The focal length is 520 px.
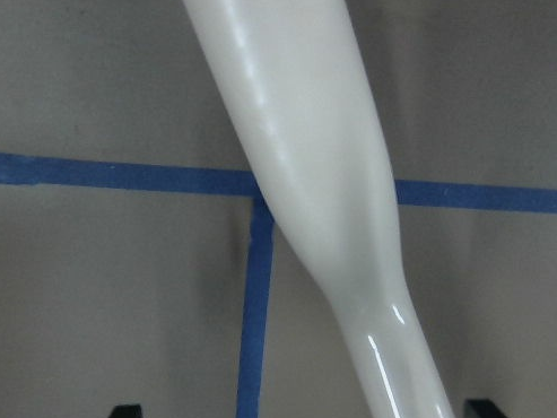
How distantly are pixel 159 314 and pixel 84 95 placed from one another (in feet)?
0.291

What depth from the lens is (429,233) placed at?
21.1 centimetres

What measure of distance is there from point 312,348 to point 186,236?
72 mm

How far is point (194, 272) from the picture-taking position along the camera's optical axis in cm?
20.5

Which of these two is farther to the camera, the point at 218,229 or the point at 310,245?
the point at 218,229

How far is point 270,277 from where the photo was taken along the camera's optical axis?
0.209 meters

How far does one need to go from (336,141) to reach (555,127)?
108mm

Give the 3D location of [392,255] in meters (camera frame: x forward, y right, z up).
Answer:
(0.169, 0.037, -0.015)

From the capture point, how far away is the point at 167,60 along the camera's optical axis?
182mm

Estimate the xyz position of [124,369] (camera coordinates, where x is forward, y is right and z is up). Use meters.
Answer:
(0.214, -0.064, -0.067)

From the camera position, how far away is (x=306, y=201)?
0.151 meters

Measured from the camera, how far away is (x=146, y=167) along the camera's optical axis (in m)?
0.191

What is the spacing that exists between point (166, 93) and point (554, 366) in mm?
205

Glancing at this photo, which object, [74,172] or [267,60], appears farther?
[74,172]

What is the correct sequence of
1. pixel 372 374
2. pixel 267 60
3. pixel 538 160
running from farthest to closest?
pixel 538 160 → pixel 372 374 → pixel 267 60

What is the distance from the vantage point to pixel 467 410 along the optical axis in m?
0.143

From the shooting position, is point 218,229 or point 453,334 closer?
point 218,229

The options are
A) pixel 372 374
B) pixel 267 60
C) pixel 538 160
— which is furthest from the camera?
pixel 538 160

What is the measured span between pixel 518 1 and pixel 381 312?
121mm

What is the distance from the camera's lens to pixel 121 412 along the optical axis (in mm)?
135

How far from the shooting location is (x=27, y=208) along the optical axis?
0.191 m

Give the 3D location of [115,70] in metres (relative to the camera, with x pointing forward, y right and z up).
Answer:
(0.181, -0.056, 0.048)
